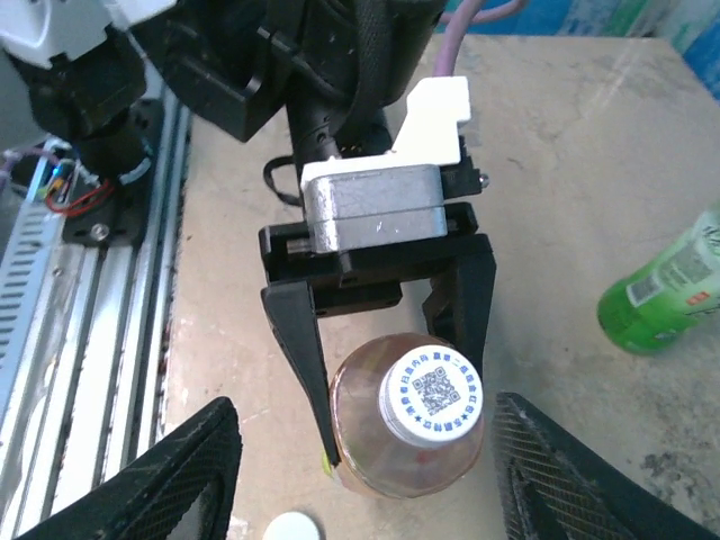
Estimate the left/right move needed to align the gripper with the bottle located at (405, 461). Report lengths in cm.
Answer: right: 1.4
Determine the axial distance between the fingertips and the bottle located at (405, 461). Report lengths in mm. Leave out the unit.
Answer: 38
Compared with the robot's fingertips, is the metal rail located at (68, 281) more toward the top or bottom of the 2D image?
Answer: top
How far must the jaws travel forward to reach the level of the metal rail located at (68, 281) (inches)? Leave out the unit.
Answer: 10.4
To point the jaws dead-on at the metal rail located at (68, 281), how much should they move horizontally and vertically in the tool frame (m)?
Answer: left: 0.264, then down: 0.118
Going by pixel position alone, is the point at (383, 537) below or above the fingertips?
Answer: below
